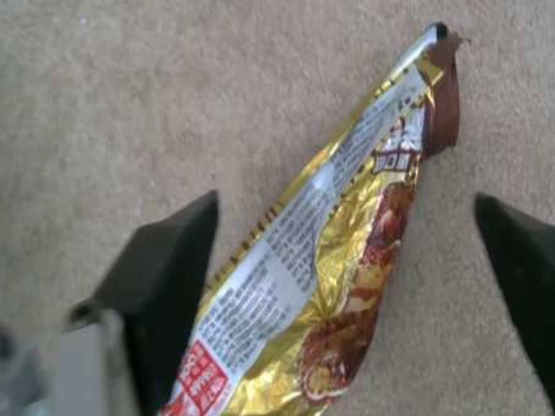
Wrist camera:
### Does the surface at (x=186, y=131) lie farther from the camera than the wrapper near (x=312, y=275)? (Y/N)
Y

